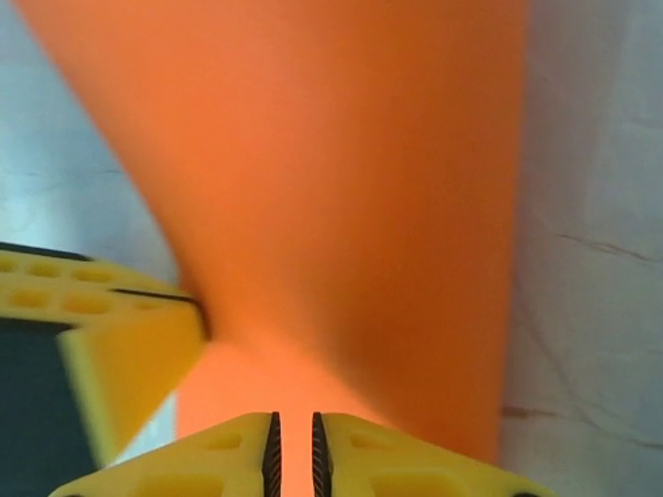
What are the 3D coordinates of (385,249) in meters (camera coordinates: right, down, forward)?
(0.009, 0.000, 0.096)

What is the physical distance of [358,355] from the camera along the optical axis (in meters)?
0.11

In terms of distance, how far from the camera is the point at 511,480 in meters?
0.07

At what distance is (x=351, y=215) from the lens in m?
0.10

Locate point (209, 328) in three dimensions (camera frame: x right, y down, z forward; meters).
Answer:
(-0.033, 0.021, 0.140)

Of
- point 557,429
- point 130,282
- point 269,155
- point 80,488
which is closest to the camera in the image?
point 80,488

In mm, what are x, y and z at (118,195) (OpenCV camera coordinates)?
(-65, -16, 157)

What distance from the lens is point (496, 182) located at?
0.265 feet

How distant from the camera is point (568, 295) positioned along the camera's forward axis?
7.9 centimetres

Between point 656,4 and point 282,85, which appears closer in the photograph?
point 656,4

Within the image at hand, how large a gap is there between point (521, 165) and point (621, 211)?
1.4 centimetres

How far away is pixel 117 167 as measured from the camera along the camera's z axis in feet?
0.50

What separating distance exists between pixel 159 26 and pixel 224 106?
0.098 ft

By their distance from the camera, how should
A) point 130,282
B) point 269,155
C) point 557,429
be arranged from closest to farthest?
point 557,429 < point 269,155 < point 130,282

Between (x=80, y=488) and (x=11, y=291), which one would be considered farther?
(x=11, y=291)

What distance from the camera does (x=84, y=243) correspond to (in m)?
0.18

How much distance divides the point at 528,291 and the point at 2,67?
0.678 ft

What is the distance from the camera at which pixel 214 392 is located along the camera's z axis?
0.15 m

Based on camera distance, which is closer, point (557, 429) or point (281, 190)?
point (557, 429)

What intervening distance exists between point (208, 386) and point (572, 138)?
0.373ft

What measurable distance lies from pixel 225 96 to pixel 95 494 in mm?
80

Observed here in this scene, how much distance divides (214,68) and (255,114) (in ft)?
0.05

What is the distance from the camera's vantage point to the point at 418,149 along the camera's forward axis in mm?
86
